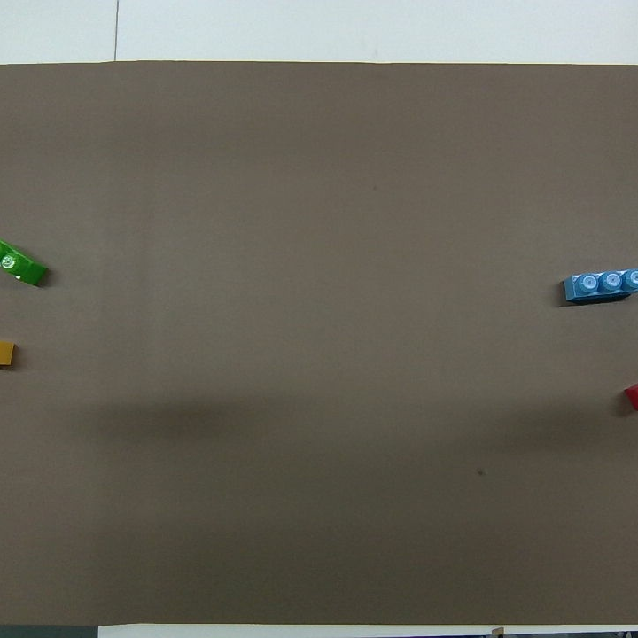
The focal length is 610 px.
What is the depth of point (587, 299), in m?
0.857
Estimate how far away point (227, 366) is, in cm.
85.0
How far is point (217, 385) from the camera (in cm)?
84.9
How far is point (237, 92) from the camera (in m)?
0.893
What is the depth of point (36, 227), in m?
0.877
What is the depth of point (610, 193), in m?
0.880
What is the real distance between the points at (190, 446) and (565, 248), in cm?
60.0
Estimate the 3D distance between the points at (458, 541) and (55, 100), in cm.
85.4
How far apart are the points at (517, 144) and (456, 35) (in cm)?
19.4
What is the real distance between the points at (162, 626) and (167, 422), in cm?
27.0
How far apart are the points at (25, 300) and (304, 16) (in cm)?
58.1
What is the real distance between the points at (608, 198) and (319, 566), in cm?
65.7
